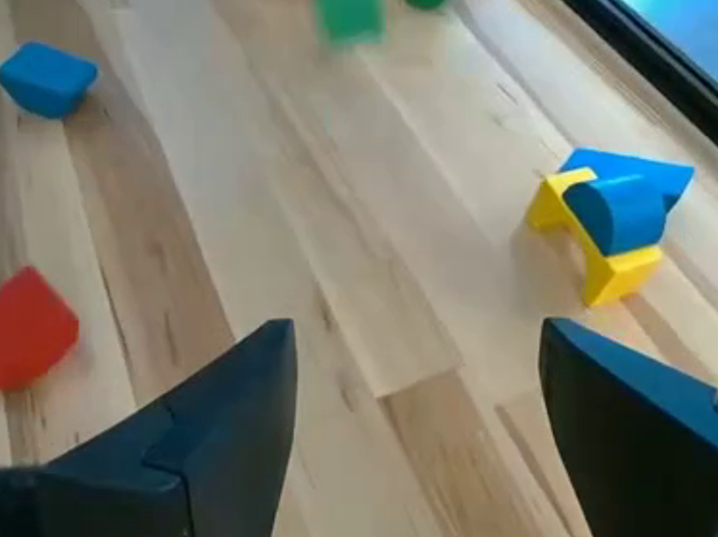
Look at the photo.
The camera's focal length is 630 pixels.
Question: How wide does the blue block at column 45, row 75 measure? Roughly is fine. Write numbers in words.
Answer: four centimetres

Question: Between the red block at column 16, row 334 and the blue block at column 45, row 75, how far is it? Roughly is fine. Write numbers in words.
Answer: fifteen centimetres

